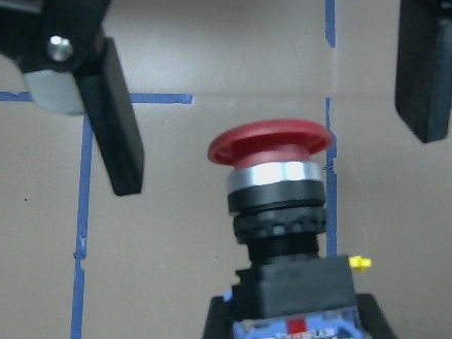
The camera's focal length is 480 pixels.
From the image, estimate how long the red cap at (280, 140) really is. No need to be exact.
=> about 4 cm
